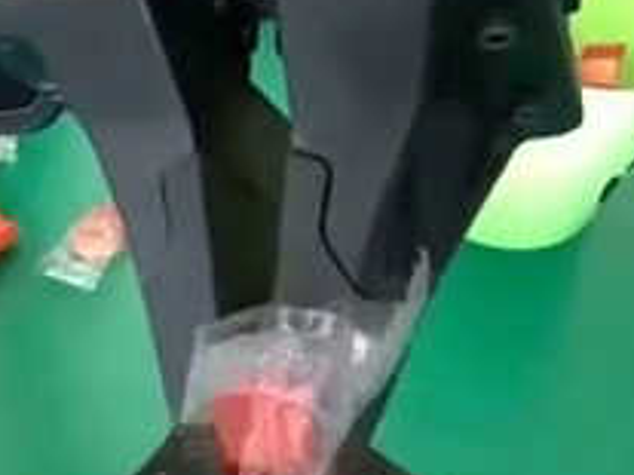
**Figure out whether point (497,117) or point (574,375) is nearer the camera.**
point (497,117)

**distance camera point (130,430)
Answer in millimetres.**
405 mm

**Is point (488,22) or is point (19,363) the farther one from the camera?**
point (19,363)

